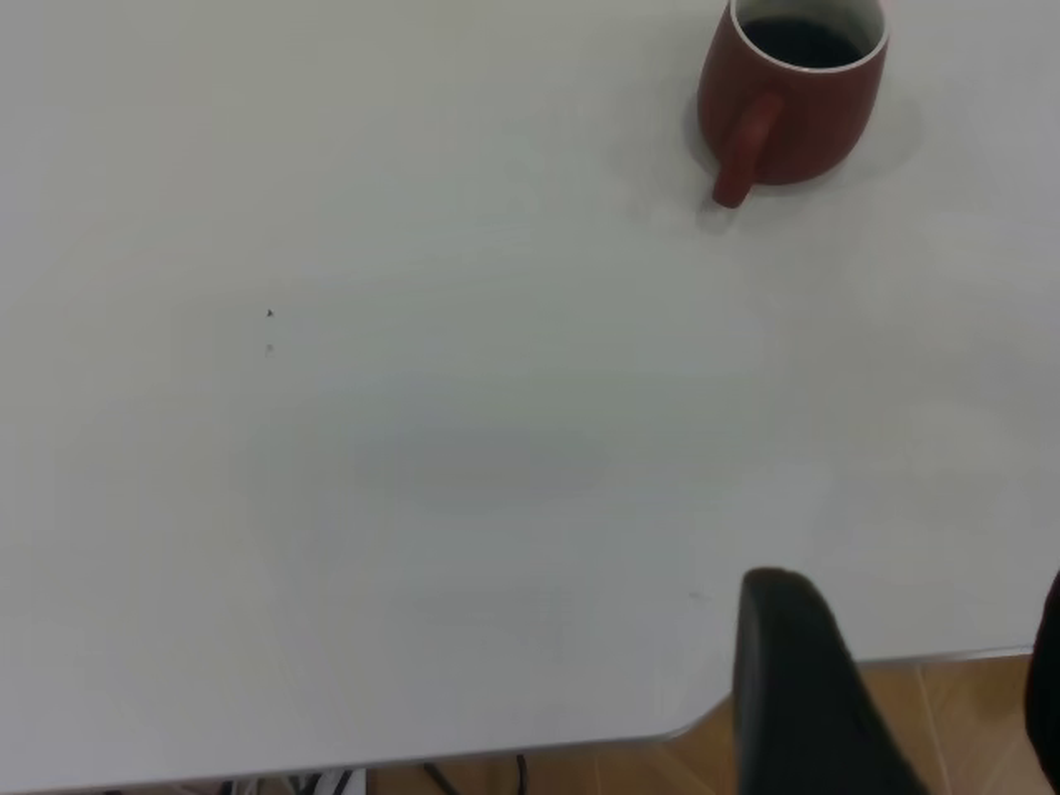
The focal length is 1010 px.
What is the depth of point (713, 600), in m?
0.486
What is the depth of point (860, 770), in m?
0.084
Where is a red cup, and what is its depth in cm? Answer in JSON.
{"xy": [782, 123], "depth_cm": 52.5}
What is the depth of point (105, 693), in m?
0.470
